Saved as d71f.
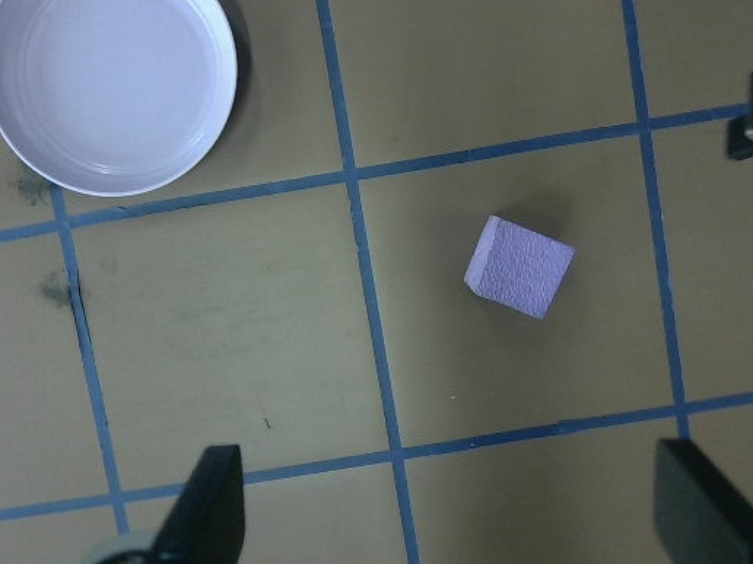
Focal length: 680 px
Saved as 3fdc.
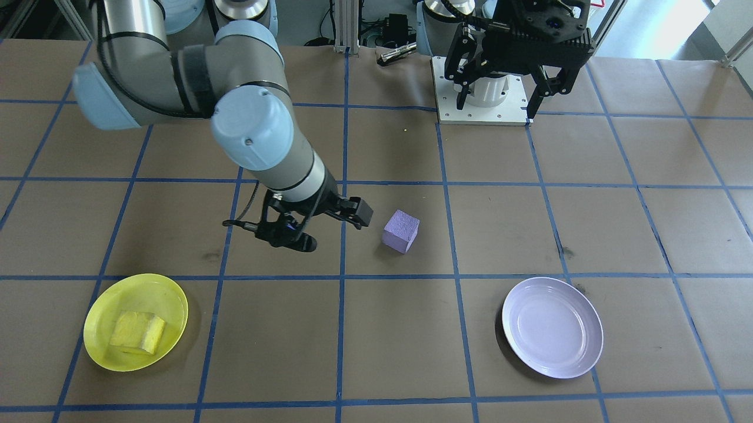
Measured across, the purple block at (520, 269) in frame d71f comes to 68 millimeters.
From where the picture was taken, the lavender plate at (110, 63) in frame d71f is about 541 millimeters away.
